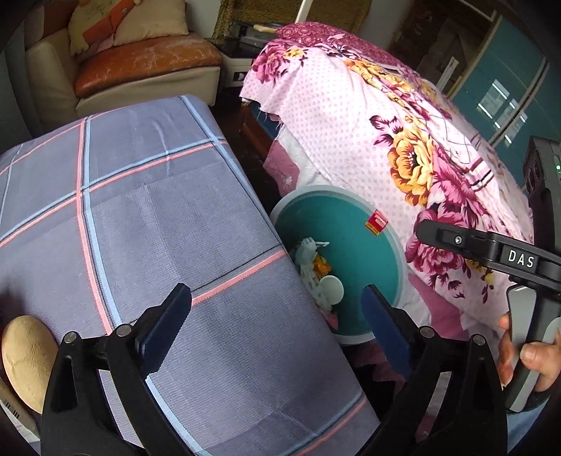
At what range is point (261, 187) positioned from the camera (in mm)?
869

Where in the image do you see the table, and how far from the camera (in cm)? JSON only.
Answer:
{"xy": [147, 218], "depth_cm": 17.2}

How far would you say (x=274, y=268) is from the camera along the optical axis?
0.181 meters

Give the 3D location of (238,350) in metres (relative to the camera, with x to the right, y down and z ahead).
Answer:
(-0.026, 0.091, 0.141)

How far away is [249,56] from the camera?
988 millimetres

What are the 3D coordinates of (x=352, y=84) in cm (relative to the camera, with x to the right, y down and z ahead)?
(14.9, -27.4, 32.6)

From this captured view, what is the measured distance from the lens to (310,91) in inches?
14.60

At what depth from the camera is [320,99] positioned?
0.363 m

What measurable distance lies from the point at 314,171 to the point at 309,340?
34.4 cm

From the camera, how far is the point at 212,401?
0.115 meters

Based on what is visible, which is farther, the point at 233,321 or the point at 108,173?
the point at 108,173

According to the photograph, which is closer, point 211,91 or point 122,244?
point 122,244

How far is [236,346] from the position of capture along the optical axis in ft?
0.466

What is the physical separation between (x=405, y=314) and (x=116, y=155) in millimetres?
296

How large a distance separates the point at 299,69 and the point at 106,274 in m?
0.494

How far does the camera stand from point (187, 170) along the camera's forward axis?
8.18 inches

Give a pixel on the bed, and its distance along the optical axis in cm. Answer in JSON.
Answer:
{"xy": [368, 116], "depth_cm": 30.6}

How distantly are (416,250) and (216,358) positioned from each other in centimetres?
31.7
